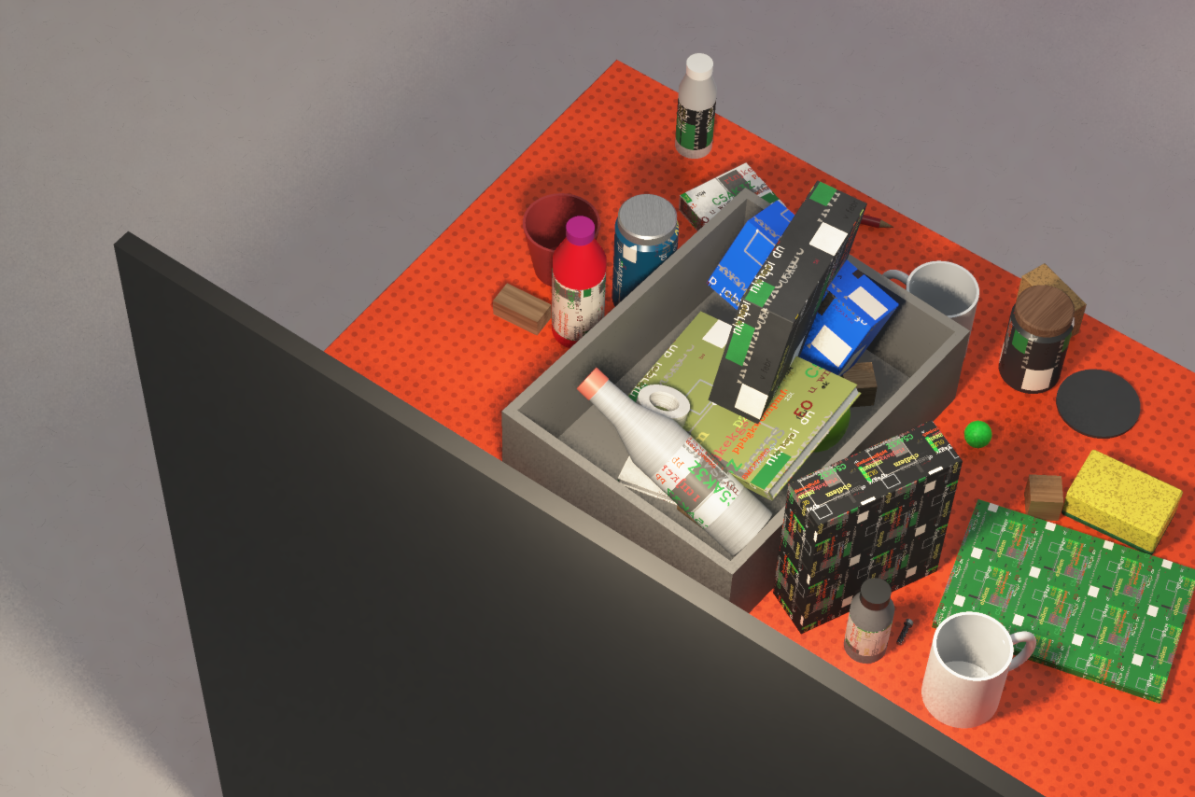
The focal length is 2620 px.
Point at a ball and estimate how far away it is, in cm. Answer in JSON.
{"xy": [977, 434], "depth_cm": 277.5}
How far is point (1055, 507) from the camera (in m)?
2.72
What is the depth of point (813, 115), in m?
4.14
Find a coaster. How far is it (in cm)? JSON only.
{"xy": [1098, 403], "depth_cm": 283.1}
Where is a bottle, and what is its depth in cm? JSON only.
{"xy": [695, 108], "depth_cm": 296.4}
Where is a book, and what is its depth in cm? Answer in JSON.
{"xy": [1073, 598], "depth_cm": 267.5}
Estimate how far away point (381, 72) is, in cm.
417.3
